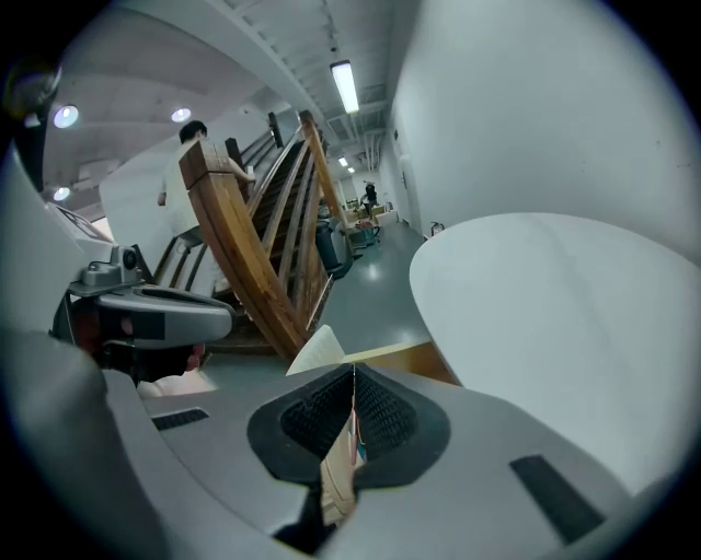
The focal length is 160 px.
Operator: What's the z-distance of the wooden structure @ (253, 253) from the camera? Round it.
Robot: Around 0.7 m.
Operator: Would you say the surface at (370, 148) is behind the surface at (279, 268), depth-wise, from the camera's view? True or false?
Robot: True.
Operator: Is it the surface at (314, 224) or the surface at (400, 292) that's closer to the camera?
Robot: The surface at (400, 292).
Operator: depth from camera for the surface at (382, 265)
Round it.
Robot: Around 2.2 m.
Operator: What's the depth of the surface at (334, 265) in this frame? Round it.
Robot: Around 2.1 m.
